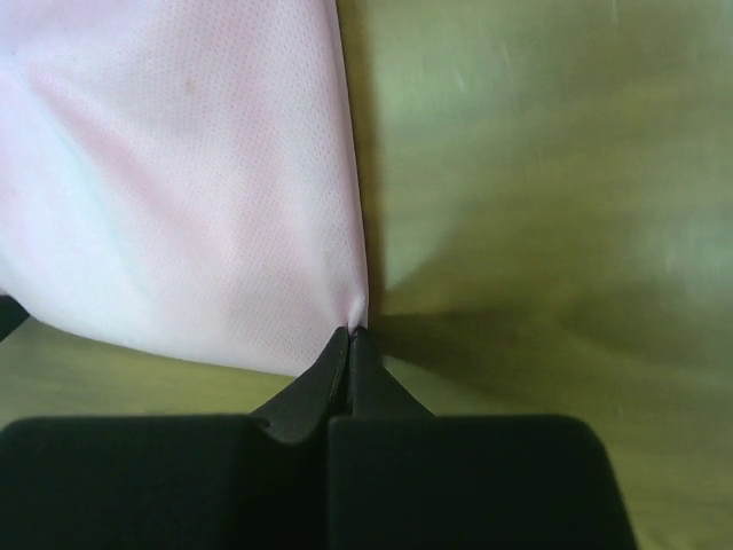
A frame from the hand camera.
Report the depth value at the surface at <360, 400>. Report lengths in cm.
8.6 centimetres
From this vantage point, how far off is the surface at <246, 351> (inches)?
6.7 inches
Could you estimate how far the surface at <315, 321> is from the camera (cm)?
15.2 centimetres
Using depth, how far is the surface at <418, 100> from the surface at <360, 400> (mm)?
77 millimetres
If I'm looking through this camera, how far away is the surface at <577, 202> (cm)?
10.8 centimetres
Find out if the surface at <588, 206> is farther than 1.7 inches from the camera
yes
